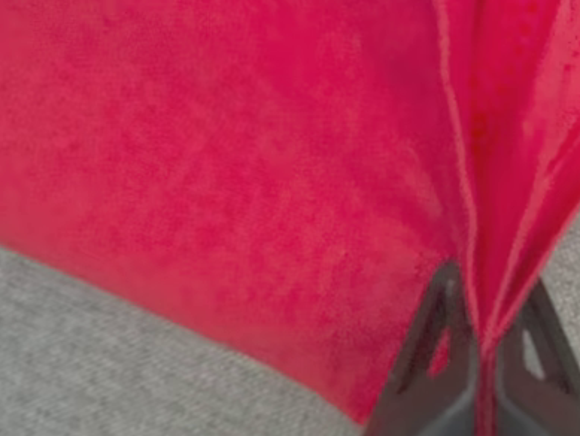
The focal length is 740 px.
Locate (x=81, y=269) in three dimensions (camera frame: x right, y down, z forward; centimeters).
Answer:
(-3.5, 0.9, 13.7)

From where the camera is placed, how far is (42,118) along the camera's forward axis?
0.14 m

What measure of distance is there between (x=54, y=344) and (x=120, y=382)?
0.01 meters

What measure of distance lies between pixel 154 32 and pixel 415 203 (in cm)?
5.3

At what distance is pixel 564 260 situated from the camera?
0.374 feet

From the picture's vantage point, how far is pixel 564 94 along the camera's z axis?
106mm

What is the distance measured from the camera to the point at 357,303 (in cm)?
12.0

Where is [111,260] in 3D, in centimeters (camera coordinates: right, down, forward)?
(-2.9, 0.7, 13.4)

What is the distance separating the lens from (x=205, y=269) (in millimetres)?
128

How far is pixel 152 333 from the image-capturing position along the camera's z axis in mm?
136

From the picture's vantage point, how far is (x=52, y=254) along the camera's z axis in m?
0.14

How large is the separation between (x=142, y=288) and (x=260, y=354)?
2.3 cm

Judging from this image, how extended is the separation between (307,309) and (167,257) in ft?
0.08

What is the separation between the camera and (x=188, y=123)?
0.425ft

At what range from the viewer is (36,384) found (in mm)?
144

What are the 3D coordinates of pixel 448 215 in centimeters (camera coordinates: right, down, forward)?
(2.4, 0.0, 11.1)

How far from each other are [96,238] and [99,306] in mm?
13
